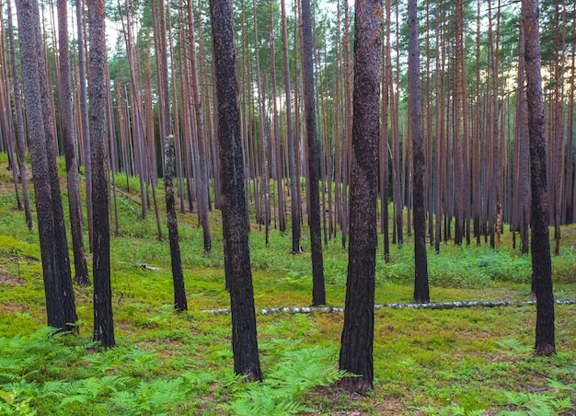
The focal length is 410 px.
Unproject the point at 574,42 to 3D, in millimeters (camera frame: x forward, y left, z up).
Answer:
(18344, -12962, 7469)

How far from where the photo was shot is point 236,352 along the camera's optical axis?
5293 millimetres

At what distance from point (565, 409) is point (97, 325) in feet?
21.9

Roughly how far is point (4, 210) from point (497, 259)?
21.4m

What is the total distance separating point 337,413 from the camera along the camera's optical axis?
15.0 ft

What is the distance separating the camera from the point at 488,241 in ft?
79.4

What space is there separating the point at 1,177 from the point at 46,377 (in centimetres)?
2152

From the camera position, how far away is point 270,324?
8805 mm

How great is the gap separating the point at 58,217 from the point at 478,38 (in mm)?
19947

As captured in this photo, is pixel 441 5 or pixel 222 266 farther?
pixel 441 5

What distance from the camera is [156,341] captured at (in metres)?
7.58

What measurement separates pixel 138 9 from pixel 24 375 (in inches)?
875

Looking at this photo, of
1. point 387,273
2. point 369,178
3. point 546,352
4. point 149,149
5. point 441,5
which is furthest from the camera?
point 149,149

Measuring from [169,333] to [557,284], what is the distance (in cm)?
1139

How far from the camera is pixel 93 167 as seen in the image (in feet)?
21.1

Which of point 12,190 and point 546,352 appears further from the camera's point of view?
point 12,190

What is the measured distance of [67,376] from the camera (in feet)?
18.0

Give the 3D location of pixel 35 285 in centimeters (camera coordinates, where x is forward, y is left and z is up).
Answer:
(982, 611, -188)

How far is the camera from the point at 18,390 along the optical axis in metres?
4.41

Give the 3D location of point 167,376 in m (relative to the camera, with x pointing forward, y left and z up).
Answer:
(5.89, 1.74, -2.45)

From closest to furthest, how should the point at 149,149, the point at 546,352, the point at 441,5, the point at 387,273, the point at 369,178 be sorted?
the point at 369,178 < the point at 546,352 < the point at 387,273 < the point at 441,5 < the point at 149,149

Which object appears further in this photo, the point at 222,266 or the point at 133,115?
the point at 133,115

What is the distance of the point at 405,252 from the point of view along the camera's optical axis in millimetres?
18328
